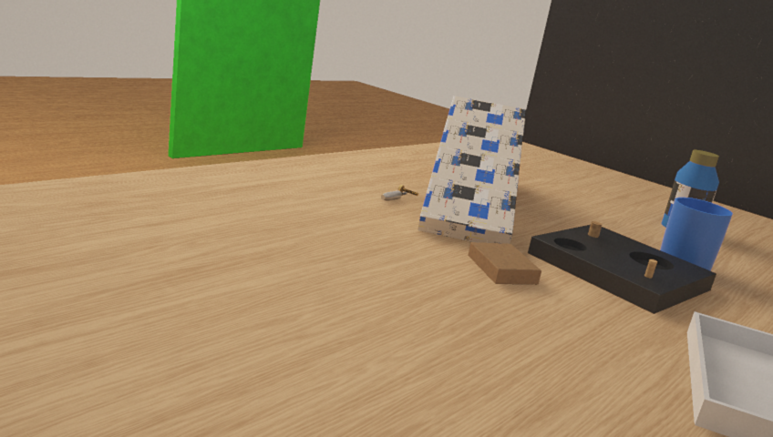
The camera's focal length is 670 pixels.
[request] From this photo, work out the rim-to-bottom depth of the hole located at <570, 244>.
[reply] 0.3 inches
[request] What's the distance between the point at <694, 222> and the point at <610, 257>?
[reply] 3.9 inches
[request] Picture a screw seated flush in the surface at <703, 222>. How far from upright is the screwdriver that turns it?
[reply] 90 degrees
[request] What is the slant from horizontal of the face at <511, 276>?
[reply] 90 degrees
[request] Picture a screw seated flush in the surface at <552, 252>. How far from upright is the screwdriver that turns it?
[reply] 89 degrees
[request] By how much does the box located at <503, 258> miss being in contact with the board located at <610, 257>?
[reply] 1.2 inches
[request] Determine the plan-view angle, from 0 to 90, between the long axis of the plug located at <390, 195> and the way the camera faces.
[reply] 40 degrees
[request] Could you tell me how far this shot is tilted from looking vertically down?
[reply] 71 degrees
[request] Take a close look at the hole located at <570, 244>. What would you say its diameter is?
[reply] 1.3 inches
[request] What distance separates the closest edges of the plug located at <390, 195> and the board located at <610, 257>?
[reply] 6.7 inches
